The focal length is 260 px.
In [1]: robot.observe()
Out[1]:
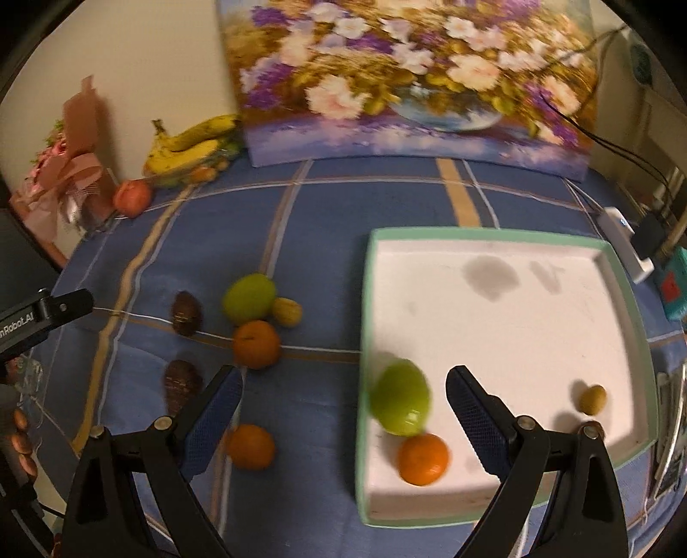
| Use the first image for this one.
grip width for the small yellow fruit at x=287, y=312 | 26 mm |
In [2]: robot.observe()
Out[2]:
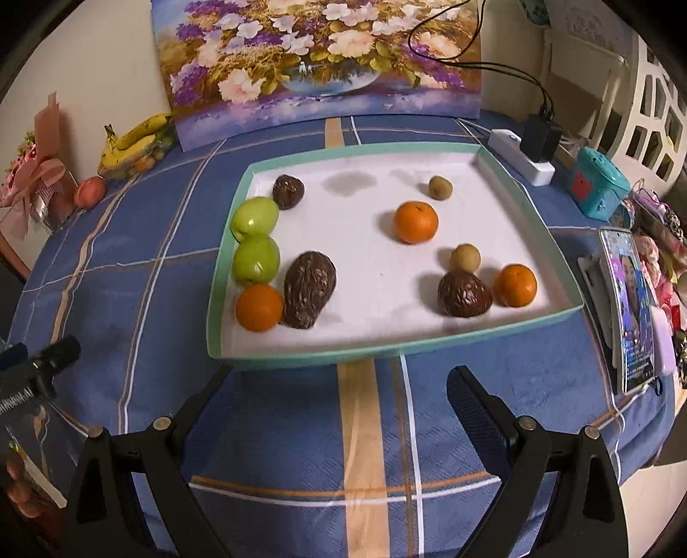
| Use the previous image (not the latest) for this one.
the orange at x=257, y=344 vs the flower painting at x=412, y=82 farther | The flower painting |
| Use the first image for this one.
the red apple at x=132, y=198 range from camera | 354 mm |
